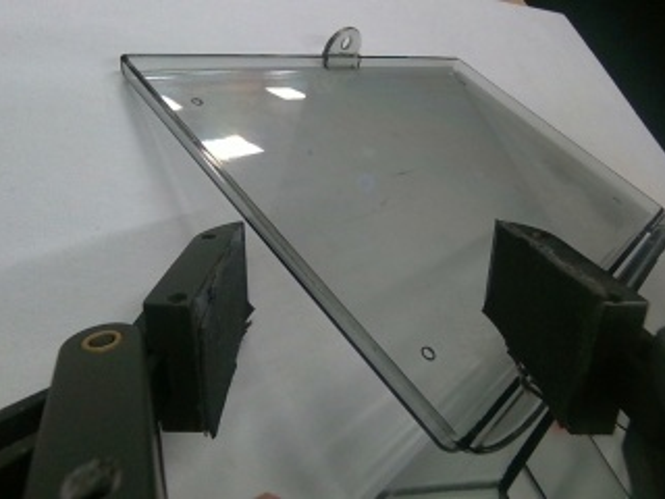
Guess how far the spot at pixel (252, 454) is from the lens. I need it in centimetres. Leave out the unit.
9.9
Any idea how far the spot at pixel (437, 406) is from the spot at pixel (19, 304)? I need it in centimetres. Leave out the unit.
10.4
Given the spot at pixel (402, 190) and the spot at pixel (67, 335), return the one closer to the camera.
spot at pixel (67, 335)
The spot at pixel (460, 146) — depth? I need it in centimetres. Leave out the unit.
21.5
